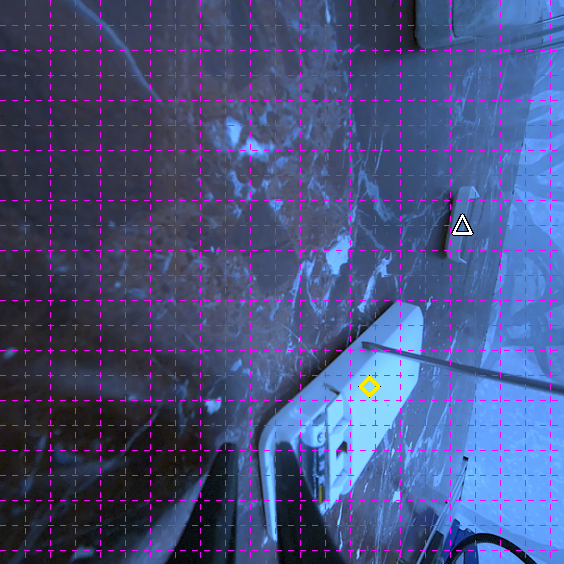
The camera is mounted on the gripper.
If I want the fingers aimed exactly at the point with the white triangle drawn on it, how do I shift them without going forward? Right by 16.8 centimeters / up by 1.1 centimeters.
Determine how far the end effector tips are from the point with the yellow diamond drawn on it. 7.2 centimeters.
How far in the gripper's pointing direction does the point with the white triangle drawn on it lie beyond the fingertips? 18.3 centimeters.
